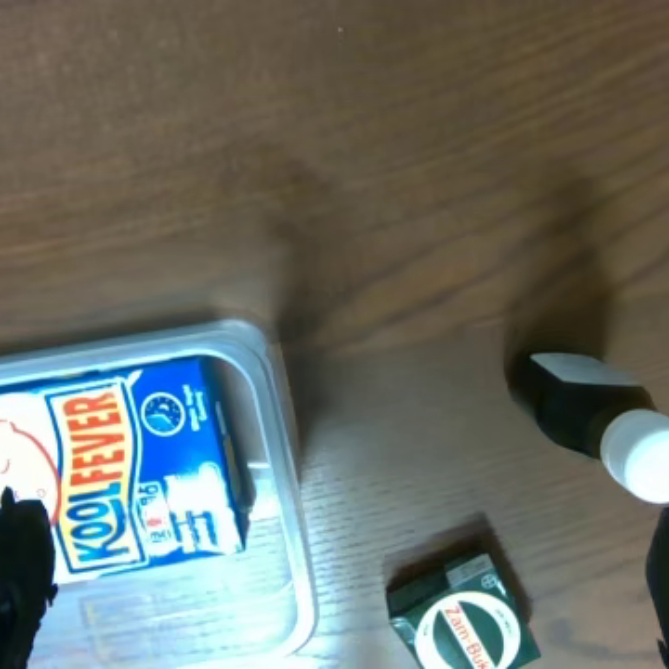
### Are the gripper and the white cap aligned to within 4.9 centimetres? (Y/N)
N

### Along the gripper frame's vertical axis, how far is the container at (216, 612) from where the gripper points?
down: 21.6 centimetres

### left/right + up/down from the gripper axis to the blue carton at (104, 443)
left: 11.8 centimetres, down: 9.7 centimetres

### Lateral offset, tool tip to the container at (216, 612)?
left: 7.7 centimetres

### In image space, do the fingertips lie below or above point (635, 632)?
above

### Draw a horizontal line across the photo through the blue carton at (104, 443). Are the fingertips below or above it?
below

